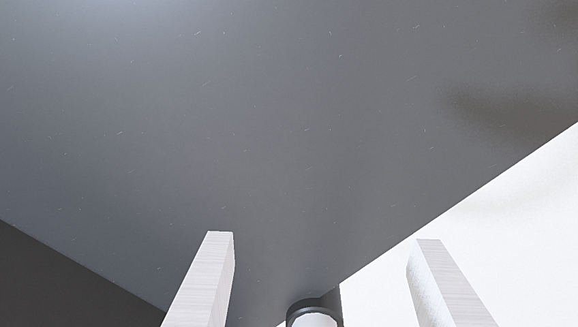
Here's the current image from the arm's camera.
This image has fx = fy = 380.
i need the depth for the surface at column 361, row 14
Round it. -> 0.37 m
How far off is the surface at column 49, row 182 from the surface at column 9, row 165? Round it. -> 0.05 m
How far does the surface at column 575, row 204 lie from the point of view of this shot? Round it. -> 1.57 m
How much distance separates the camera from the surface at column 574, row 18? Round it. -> 0.36 m
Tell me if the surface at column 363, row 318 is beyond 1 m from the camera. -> yep
